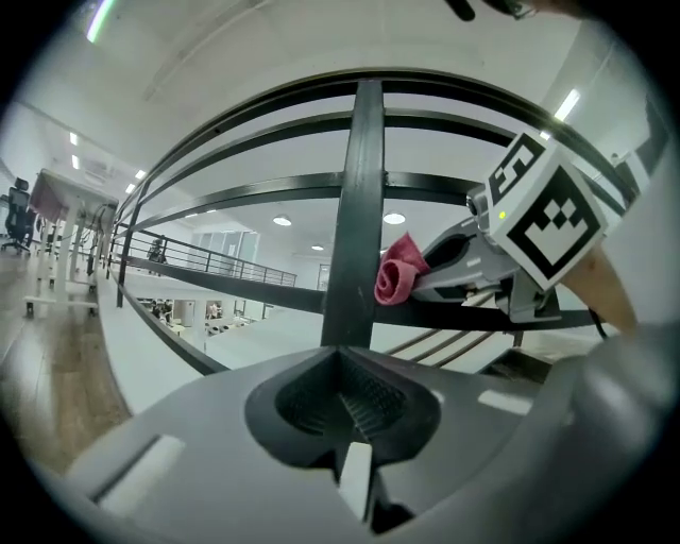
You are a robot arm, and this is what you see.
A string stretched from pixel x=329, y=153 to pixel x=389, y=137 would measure 130 centimeters.
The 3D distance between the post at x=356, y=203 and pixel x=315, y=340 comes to 155 centimeters.
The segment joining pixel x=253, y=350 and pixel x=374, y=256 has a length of 204 centimeters.
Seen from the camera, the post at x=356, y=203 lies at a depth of 18 centimeters.
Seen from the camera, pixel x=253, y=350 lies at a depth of 166 centimeters.
